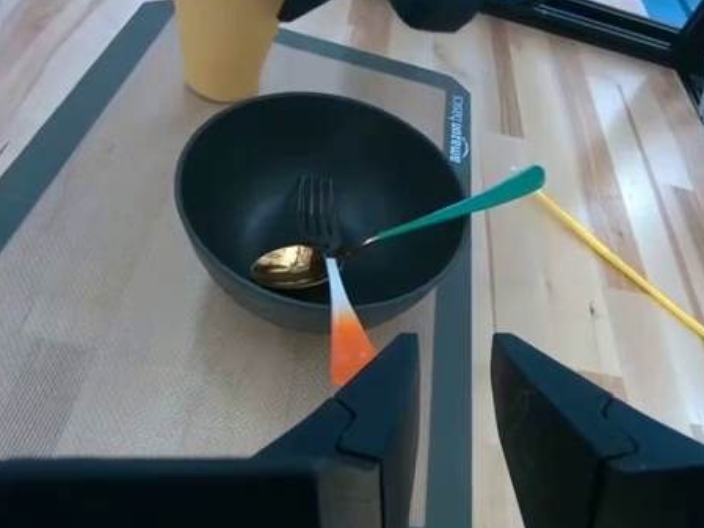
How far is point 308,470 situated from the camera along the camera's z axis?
3.5cm

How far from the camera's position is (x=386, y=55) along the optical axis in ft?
1.604

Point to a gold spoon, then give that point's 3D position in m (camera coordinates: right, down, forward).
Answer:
(289,267), at (-0.035, 0.002, 0.299)

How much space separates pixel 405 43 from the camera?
1.669 ft

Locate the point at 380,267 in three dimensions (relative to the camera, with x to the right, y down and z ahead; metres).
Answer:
(0.018, 0.002, 0.315)

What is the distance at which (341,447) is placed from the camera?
0.199 feet

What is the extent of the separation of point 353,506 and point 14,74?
443 millimetres

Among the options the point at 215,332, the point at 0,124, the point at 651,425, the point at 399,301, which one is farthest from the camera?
the point at 0,124

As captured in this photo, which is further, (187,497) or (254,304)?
(254,304)

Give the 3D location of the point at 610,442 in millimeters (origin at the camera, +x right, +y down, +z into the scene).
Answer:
(31, 22, 58)

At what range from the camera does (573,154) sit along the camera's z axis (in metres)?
0.454

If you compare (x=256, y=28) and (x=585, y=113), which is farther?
(x=585, y=113)

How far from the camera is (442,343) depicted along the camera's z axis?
313mm

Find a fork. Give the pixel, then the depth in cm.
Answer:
(319, 220), 32.1 cm

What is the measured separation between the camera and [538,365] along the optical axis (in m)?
0.085

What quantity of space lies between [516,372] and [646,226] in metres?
0.404

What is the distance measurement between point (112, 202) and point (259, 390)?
0.155m

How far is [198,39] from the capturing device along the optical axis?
355mm

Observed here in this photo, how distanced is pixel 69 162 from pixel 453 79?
1.091 feet
